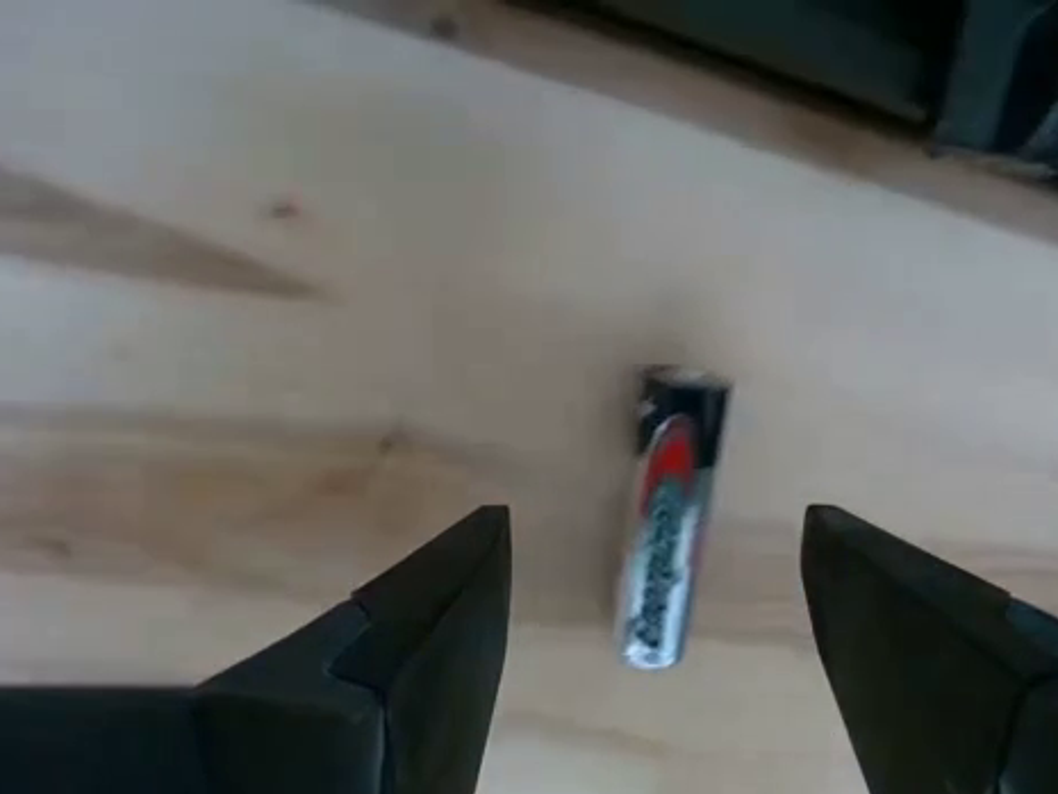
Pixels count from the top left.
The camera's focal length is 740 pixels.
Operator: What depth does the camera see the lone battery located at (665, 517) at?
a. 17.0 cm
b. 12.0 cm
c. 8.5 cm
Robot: b
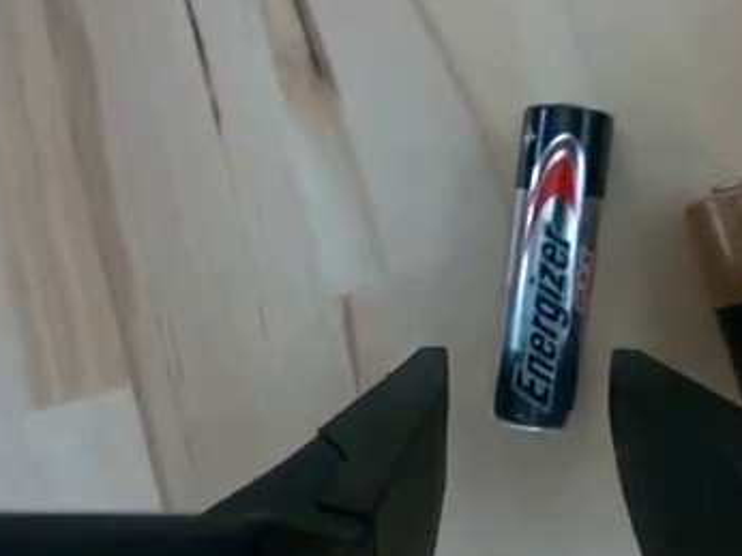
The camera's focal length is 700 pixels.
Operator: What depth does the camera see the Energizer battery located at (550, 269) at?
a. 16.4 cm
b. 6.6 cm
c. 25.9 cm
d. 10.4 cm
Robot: d
